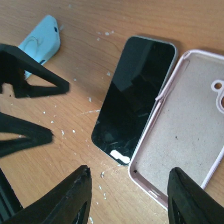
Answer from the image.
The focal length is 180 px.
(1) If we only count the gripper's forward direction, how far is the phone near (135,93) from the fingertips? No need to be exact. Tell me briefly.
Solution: The gripper's remaining advance to be level with the phone near (135,93) is 127 millimeters.
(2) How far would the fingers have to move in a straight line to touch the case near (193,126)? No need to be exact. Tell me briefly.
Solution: Right now, the case near (193,126) is 103 millimeters from the gripper tips.
